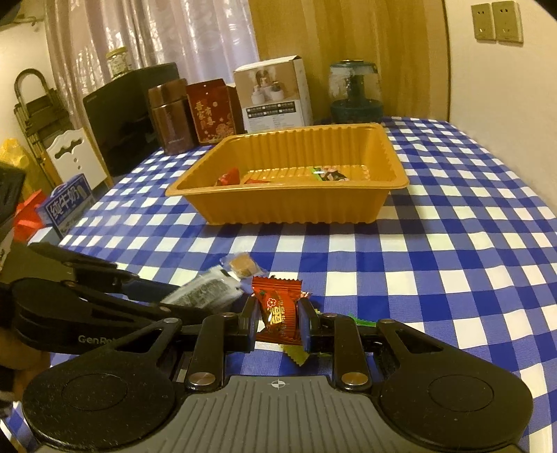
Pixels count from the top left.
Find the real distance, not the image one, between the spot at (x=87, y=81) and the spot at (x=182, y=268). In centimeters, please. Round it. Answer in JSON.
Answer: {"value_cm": 209}
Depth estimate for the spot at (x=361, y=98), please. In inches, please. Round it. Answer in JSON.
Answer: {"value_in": 19}
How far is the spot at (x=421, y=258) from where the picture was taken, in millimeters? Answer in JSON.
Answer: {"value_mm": 232}
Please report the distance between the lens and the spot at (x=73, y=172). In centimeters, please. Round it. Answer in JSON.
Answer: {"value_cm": 110}
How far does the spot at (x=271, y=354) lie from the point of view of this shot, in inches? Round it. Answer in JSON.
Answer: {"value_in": 7}
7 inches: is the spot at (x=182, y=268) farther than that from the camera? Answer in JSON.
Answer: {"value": true}
